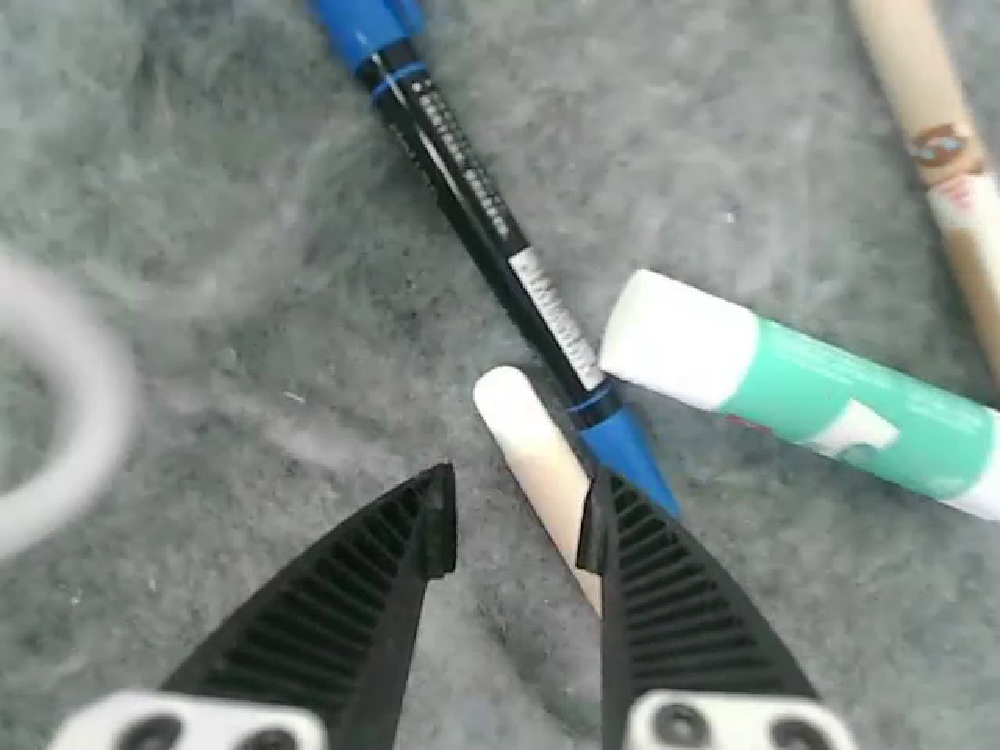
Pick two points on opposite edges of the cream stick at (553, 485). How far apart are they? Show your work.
True size: about 1.3 cm
Opposite edges: (528, 501), (583, 468)
Apparent size = sqrt((583 - 528)^2 + (501 - 468)^2) = 64 px
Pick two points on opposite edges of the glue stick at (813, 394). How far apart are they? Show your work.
True size: about 1.9 cm
Opposite edges: (795, 443), (832, 345)
Apparent size = sqrt((832 - 795)^2 + (443 - 345)^2) = 105 px
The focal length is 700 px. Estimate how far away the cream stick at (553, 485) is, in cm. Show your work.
Distance from the camera = focal length * true size / apparent size = 700 * 1.3 / 64 = 14.2 cm
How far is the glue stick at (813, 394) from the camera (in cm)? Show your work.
Distance from the camera = focal length * true size / apparent size = 700 * 1.9 / 105 = 12.7 cm
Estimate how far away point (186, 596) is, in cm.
14.2
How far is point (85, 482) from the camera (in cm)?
13.9
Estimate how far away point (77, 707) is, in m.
0.145
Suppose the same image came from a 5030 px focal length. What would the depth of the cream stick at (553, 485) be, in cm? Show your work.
Distance from the camera = focal length * true size / apparent size = 5030 * 1.3 / 64 = 102.2 cm
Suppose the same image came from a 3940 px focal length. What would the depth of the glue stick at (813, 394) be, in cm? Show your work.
Distance from the camera = focal length * true size / apparent size = 3940 * 1.9 / 105 = 71.3 cm
